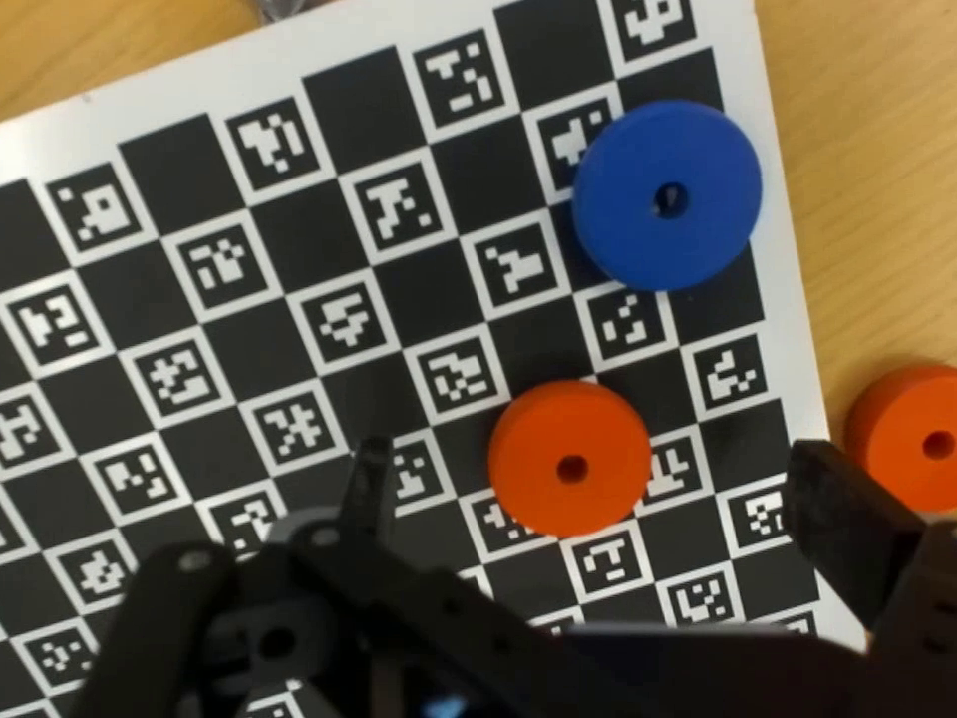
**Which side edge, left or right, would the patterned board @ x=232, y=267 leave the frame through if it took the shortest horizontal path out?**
left

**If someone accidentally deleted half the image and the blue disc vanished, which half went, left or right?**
right

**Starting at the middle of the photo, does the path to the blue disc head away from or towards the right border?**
towards

